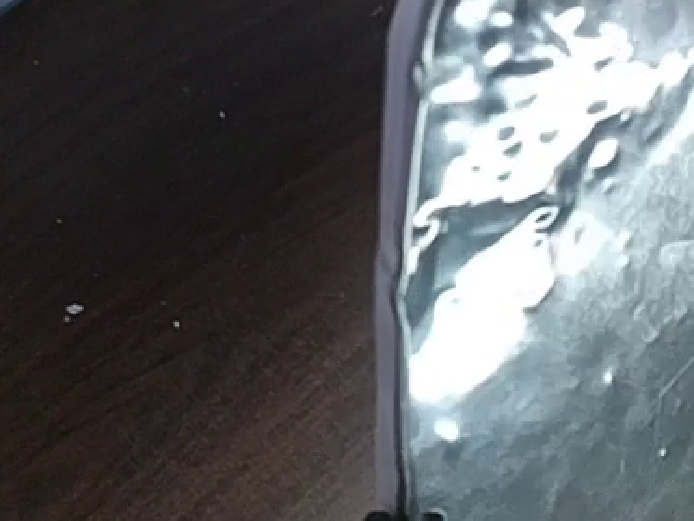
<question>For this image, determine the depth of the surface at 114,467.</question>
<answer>Approx. 296 millimeters</answer>
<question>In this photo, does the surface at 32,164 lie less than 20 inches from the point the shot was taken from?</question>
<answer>Yes</answer>
